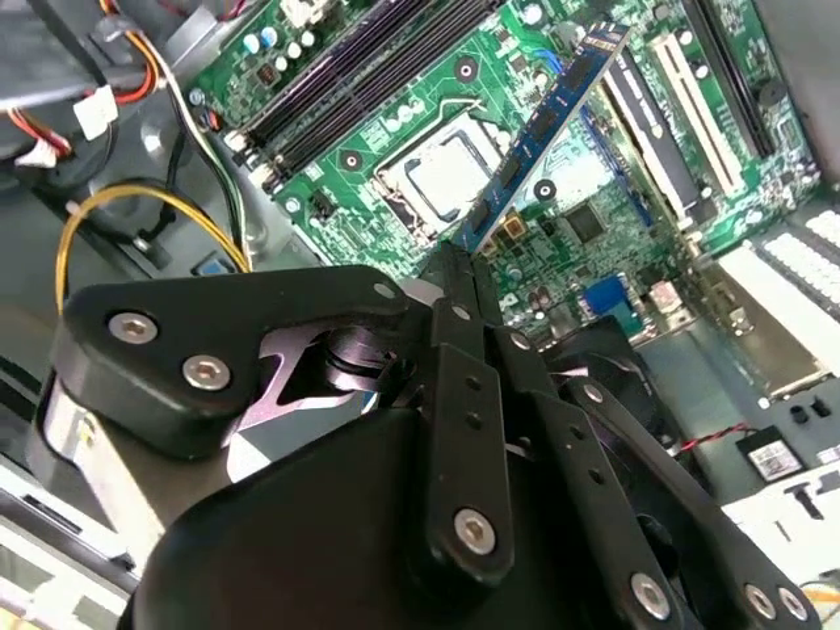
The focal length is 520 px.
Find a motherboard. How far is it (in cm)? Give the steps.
Position in the image: (372, 114)
Opposite edges: (251, 173), (818, 173)
Span in the image = 818 - 251 = 567 px
True span: about 29.7 cm
Distance from the camera = focal length * true span / span in the image = 520 * 29.7 / 567 = 27.2 cm
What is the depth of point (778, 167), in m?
0.267
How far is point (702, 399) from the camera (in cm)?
22.8
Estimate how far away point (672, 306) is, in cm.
28.4
